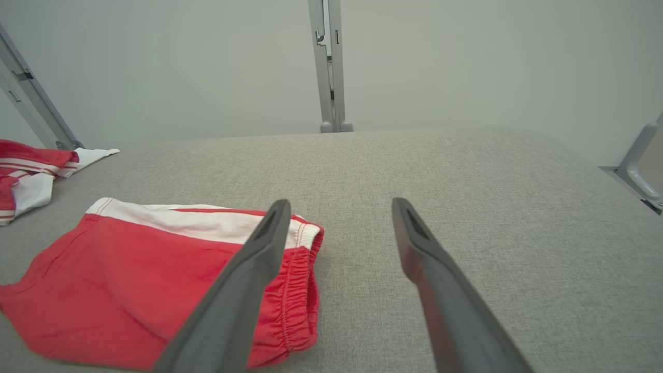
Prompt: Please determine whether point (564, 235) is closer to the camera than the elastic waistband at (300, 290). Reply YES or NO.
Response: NO

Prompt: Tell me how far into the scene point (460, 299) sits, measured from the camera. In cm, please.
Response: 6.6 cm

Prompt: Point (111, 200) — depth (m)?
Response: 0.324 m

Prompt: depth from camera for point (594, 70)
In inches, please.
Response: 26.4 in

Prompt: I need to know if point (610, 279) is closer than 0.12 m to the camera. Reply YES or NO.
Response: NO

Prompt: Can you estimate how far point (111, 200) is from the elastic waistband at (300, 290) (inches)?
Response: 12.0 in

